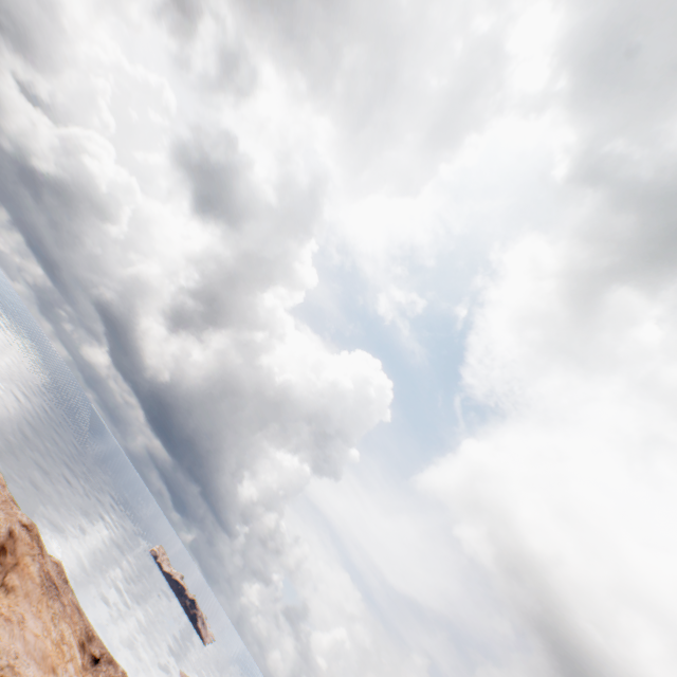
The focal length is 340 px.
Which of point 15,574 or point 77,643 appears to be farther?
point 77,643

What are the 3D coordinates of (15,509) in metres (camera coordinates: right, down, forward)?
(-26.03, 13.76, 27.27)

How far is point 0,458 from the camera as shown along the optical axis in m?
64.6

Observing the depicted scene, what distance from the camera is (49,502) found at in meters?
74.2

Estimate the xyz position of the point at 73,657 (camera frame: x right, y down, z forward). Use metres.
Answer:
(-21.52, 25.90, 27.48)

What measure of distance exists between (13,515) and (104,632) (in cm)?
5814

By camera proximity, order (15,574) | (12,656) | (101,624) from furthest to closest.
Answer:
(101,624) > (15,574) > (12,656)

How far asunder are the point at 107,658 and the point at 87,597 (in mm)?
39467

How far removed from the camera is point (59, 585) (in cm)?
3200

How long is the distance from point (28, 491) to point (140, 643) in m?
42.5

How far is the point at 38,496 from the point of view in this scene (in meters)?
70.8

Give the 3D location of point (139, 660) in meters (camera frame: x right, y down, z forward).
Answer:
(-41.12, 66.43, 69.81)

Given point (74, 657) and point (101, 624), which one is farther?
point (101, 624)

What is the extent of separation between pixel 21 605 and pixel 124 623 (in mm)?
70421

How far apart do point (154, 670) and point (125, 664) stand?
17.4 m

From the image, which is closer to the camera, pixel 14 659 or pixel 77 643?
pixel 14 659

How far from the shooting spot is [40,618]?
83.5ft

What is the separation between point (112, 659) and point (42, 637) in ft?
62.8

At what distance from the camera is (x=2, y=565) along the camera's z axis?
77.9ft

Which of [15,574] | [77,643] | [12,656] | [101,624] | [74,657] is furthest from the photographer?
[101,624]

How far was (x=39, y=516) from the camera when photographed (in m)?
65.6

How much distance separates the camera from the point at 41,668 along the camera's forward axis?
74.6 feet

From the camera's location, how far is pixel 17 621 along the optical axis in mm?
22703
